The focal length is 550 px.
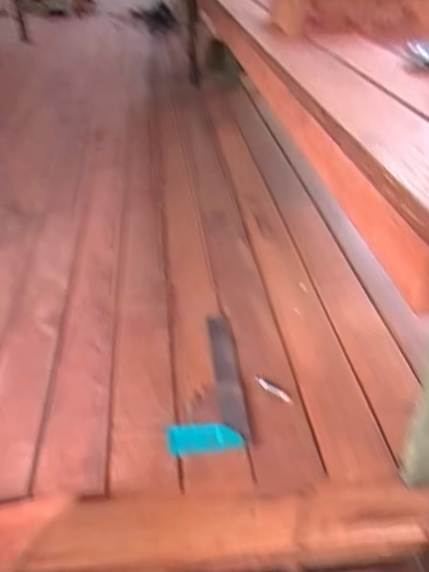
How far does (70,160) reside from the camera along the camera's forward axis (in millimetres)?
1476

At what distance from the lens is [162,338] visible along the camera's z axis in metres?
0.935

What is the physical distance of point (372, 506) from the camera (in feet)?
2.208

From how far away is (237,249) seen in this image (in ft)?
3.675

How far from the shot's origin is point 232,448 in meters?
0.719

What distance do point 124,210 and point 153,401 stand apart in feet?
2.533

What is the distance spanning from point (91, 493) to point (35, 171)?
99.4cm

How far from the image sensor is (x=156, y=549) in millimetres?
634

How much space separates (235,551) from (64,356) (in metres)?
0.405

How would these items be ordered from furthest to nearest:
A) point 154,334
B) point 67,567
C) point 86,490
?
point 154,334, point 86,490, point 67,567

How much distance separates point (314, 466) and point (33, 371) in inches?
17.38

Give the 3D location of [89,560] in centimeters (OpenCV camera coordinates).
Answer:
(-14.3, 31.5, 62.3)

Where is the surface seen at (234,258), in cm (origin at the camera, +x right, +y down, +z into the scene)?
(3.9, -5.3, 109.4)

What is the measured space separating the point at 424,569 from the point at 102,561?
0.409 m

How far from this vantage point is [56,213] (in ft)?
4.492

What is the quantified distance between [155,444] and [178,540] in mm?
132

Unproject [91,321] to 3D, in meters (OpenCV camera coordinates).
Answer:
(-0.213, 0.062, 0.954)

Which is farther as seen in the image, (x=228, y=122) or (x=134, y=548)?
(x=228, y=122)

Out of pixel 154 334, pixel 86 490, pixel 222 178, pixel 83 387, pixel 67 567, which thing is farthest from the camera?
pixel 222 178

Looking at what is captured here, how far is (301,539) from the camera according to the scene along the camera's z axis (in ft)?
2.115

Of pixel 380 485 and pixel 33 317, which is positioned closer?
pixel 380 485

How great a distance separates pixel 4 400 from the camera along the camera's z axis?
2.605 ft

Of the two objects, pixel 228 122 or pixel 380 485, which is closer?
pixel 380 485
